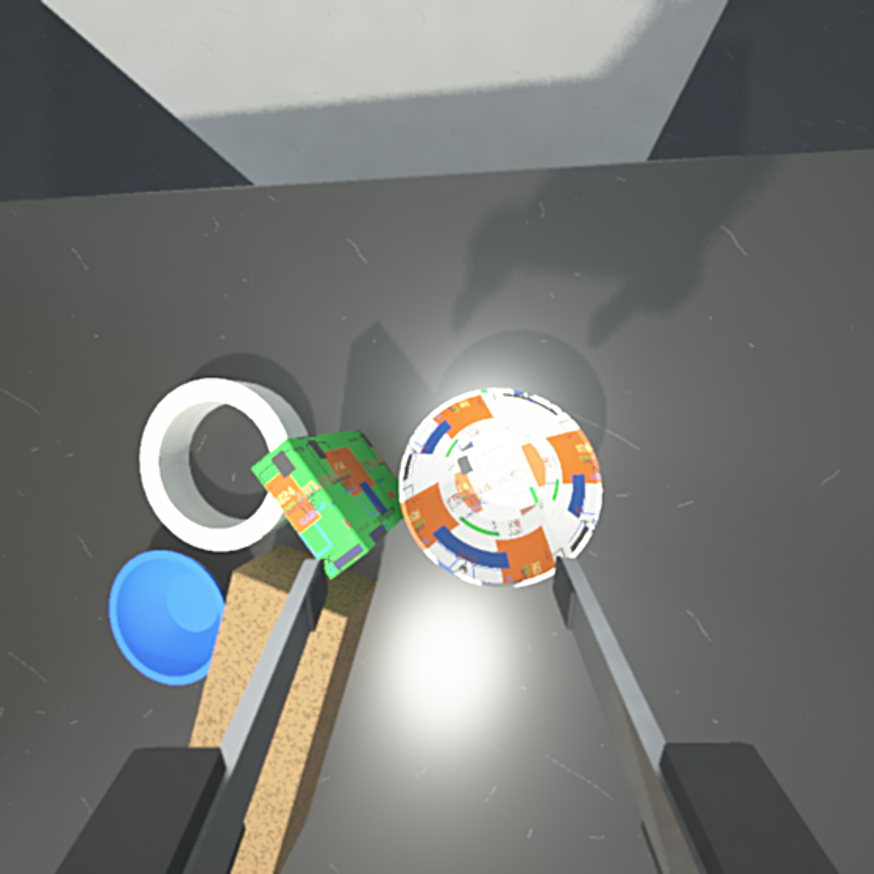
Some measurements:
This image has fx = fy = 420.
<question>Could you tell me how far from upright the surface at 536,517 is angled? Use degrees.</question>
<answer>30</answer>
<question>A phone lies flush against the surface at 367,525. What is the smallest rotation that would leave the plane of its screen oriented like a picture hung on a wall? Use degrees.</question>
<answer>0</answer>
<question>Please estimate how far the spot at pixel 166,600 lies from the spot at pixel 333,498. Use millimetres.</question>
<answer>192</answer>
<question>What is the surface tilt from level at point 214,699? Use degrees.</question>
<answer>0</answer>
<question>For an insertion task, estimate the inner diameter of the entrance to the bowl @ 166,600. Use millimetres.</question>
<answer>73</answer>
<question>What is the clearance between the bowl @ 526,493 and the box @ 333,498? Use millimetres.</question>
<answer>6</answer>
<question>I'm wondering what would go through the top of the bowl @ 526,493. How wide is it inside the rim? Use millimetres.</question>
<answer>88</answer>
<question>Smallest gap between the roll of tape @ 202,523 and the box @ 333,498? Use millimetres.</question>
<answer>16</answer>
